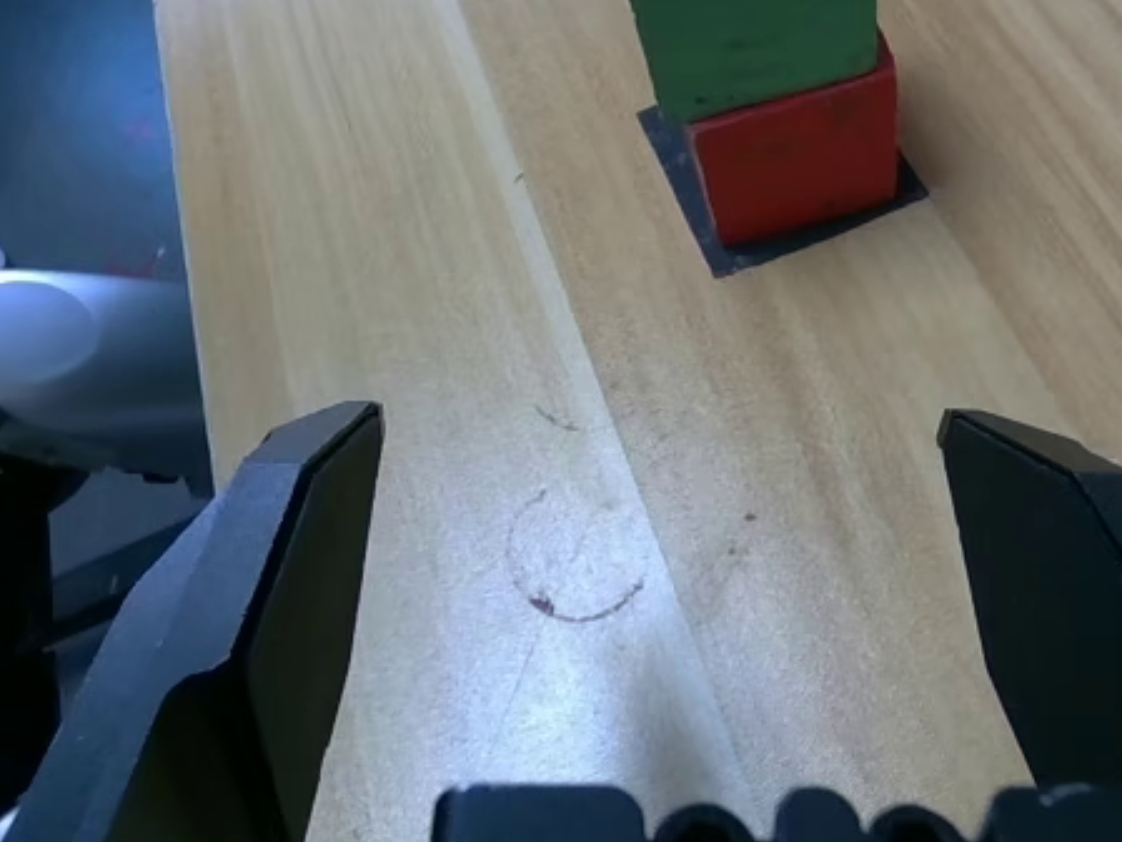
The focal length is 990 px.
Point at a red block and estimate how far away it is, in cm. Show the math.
Pixel: (797, 161)
Endpoints: (701, 175), (898, 114)
Span in pixels = sqrt((898 - 701)^2 + (175 - 114)^2) = 206 px
Real span ≈ 3.8 cm
Depth = focal length * real span / span in pixels = 990 * 3.8 / 206 = 18.3 cm
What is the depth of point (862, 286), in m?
0.200
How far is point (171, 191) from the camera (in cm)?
138.3
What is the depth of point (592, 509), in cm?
19.3
